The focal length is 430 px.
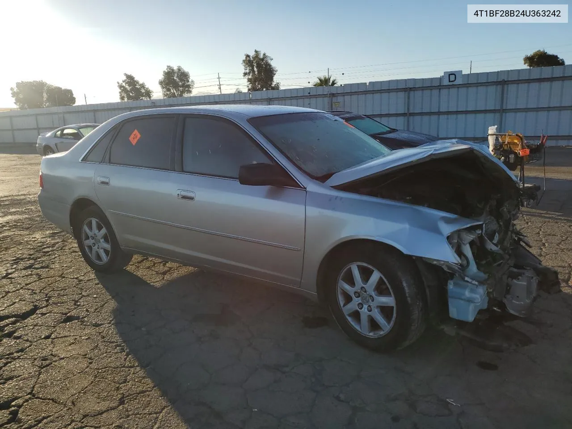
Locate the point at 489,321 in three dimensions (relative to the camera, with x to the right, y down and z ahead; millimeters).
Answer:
(1516, 795, 3193)

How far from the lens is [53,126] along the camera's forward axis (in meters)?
29.8

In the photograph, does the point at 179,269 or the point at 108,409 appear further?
the point at 179,269

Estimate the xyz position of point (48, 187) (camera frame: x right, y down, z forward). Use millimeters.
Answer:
(-2650, -302, 4805)

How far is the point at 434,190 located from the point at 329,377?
160 centimetres

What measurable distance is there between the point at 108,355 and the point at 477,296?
2487 mm

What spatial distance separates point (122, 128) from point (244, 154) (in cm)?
162

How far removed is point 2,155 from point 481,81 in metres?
23.6

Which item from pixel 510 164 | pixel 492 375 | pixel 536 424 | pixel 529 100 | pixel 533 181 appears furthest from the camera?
pixel 529 100

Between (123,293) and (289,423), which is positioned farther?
(123,293)

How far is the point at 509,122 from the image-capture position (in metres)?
15.9

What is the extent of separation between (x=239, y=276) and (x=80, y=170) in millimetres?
2212

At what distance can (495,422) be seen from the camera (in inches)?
89.0

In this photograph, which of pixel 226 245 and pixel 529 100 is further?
pixel 529 100

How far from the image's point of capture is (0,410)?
8.20ft

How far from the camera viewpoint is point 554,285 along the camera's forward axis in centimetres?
308

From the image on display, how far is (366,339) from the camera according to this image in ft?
9.61

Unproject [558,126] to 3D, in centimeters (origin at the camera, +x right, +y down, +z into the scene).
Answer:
(980, -317, 1544)

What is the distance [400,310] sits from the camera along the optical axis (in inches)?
107

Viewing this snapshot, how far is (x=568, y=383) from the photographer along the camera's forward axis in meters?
2.55

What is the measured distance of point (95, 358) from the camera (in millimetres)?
2988

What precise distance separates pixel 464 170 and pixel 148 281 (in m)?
3.13

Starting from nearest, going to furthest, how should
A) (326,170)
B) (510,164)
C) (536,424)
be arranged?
(536,424) < (326,170) < (510,164)
